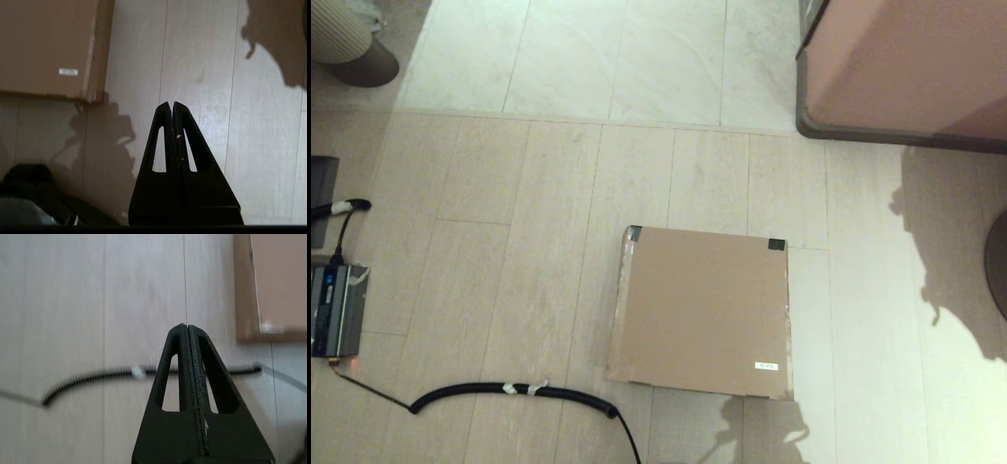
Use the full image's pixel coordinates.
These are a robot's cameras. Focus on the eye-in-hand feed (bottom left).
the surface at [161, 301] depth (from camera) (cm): 67.5
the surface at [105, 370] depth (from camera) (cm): 66.4
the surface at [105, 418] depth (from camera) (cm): 65.1
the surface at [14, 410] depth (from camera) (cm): 66.9
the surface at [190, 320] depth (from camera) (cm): 66.7
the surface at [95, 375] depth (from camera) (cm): 66.4
